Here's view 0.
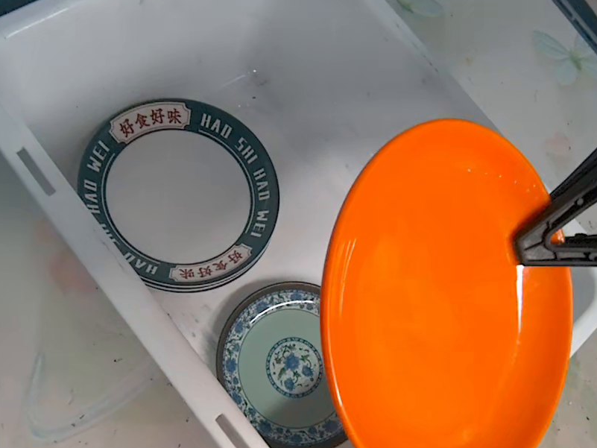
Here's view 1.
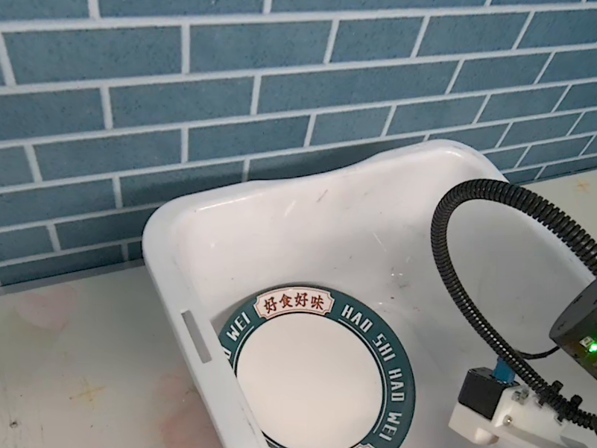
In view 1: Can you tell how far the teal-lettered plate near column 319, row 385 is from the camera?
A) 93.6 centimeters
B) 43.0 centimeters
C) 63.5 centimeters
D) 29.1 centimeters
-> B)
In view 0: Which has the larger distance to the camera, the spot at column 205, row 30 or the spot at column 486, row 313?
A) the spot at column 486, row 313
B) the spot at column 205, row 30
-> B)
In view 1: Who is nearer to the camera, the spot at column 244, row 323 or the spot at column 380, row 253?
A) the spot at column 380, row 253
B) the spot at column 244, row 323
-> B)
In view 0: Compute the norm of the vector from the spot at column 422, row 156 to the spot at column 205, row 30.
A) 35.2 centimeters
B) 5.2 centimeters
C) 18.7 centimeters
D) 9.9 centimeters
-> A)
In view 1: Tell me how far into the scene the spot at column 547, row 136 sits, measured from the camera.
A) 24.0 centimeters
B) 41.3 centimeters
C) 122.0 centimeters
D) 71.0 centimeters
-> D)
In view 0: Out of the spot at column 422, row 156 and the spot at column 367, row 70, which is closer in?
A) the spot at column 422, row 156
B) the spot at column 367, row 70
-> A)
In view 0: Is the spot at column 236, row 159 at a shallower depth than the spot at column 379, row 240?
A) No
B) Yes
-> A)
